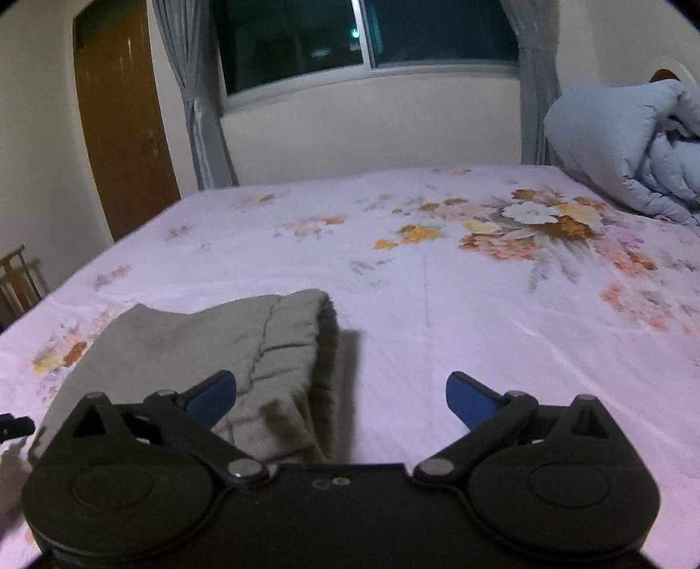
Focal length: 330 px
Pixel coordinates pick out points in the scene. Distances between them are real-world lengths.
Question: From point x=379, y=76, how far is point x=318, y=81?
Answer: 0.310 metres

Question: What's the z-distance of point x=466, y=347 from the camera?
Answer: 0.279 metres

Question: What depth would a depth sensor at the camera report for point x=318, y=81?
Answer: 1.369 metres

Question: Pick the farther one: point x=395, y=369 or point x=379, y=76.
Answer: Point x=379, y=76

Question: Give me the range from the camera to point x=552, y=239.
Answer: 0.439 metres

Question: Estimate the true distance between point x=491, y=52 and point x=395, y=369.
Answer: 1.684 metres

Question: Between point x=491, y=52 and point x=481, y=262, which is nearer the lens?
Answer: Point x=481, y=262

